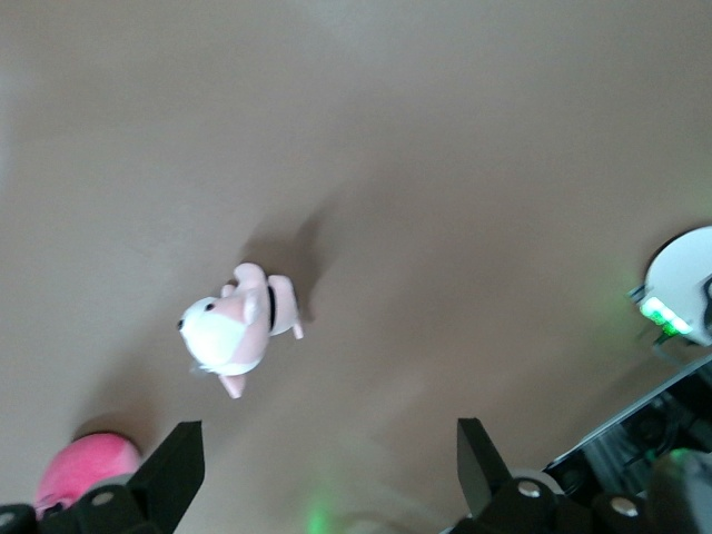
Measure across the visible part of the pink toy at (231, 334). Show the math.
Physical size ~ 18.0 cm
Opposite edges: (200, 365), (289, 280)
Size in the image = sqrt((289 - 200)**2 + (365 - 280)**2) = 123 px
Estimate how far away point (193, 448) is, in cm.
14.0
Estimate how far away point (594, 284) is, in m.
0.668
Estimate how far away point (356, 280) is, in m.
0.670
